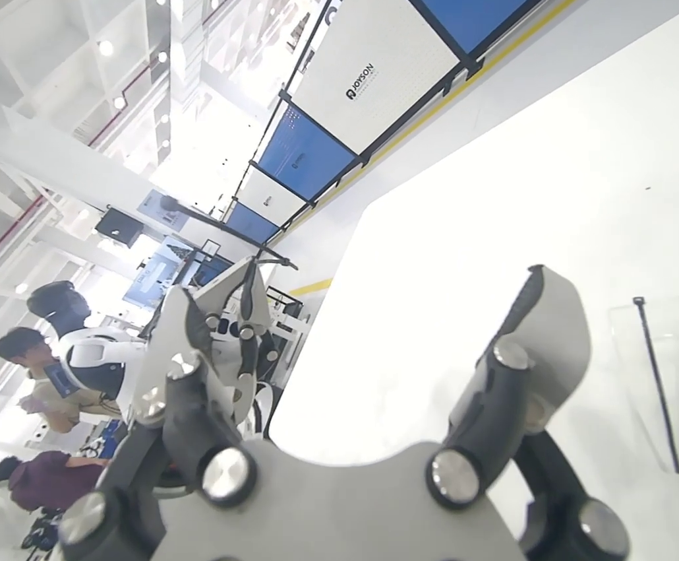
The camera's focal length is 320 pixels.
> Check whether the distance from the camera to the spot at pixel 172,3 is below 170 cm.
No
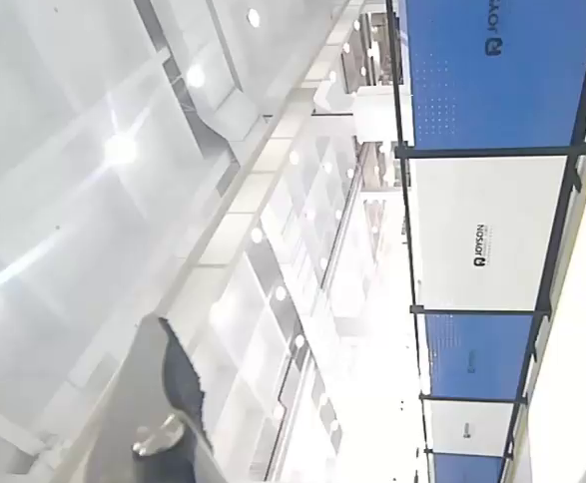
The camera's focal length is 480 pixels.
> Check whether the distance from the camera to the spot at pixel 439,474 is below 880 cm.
Yes
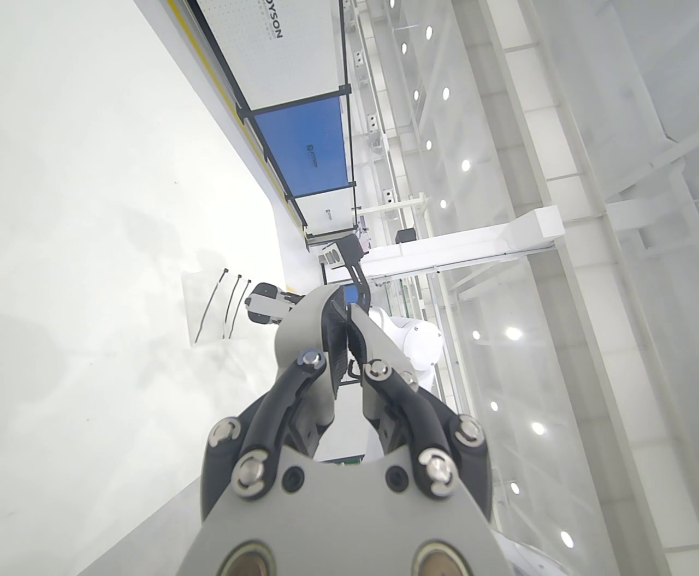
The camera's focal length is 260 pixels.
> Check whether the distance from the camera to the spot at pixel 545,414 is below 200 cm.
No
